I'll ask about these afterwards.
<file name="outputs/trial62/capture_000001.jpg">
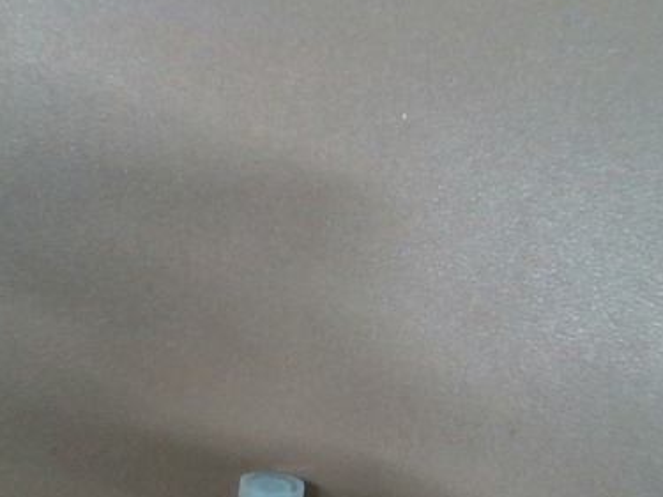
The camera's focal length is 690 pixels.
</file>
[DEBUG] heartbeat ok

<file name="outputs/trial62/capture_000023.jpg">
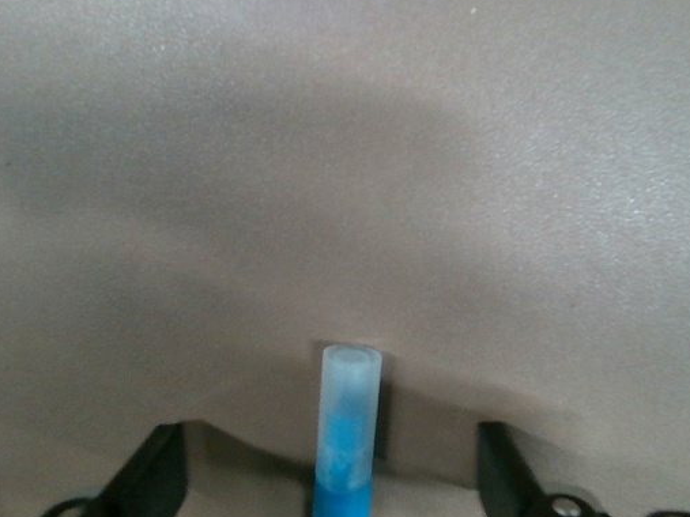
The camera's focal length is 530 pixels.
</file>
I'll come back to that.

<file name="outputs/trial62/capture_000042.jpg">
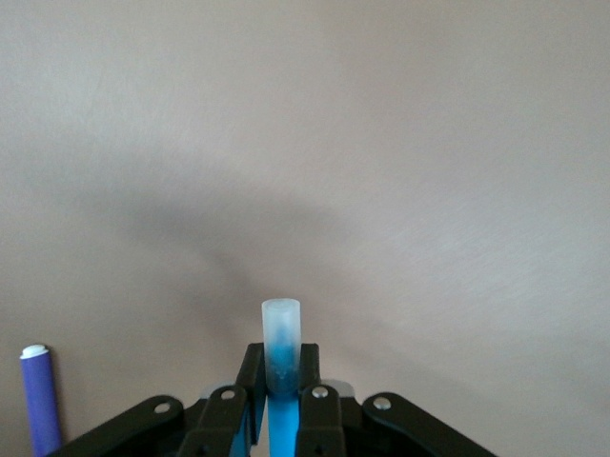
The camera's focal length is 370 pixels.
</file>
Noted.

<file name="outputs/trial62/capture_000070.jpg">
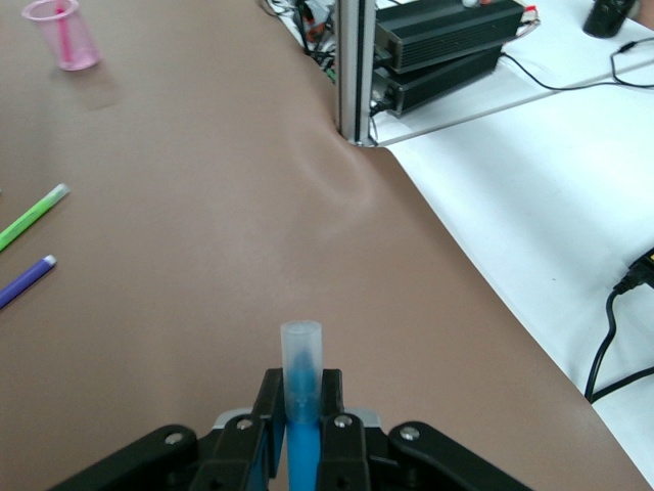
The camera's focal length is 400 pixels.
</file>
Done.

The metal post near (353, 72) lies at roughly 0.54 meters from the camera.
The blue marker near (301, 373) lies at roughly 0.14 meters from the camera.
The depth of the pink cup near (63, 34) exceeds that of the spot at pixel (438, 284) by 0.25 meters.
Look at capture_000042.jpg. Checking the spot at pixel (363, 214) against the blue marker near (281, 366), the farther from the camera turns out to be the spot at pixel (363, 214).
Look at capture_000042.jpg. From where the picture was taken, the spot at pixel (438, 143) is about 0.23 meters away.
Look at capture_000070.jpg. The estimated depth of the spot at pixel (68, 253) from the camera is 0.51 meters.
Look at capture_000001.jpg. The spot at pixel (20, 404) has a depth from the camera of 0.16 meters.
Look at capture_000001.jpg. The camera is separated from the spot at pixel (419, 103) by 0.16 meters.
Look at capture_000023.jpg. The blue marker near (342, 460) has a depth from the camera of 0.14 meters.
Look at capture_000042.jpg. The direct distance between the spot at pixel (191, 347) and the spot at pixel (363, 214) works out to 0.14 meters.
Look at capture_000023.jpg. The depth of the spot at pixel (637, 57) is 0.12 meters.
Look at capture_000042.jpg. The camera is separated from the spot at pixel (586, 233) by 0.23 meters.
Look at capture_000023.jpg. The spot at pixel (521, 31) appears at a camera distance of 0.12 meters.
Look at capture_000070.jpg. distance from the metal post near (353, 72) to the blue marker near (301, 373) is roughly 0.48 meters
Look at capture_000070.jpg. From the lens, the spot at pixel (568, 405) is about 0.39 meters away.
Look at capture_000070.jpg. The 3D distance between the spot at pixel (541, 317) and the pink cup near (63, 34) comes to 0.91 meters.
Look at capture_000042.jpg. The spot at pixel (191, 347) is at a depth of 0.25 meters.
